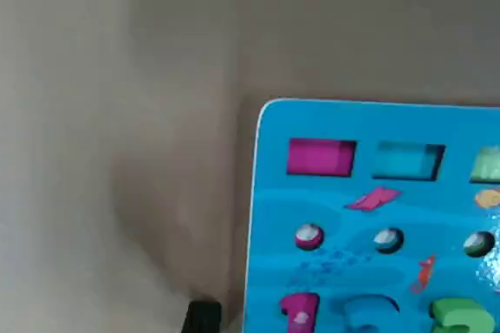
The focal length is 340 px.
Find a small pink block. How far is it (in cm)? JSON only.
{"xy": [312, 156], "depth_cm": 12.8}
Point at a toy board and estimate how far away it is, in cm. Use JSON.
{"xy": [373, 270], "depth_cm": 14.3}
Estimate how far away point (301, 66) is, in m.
0.119
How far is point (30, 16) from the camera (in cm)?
11.5
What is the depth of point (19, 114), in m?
0.127
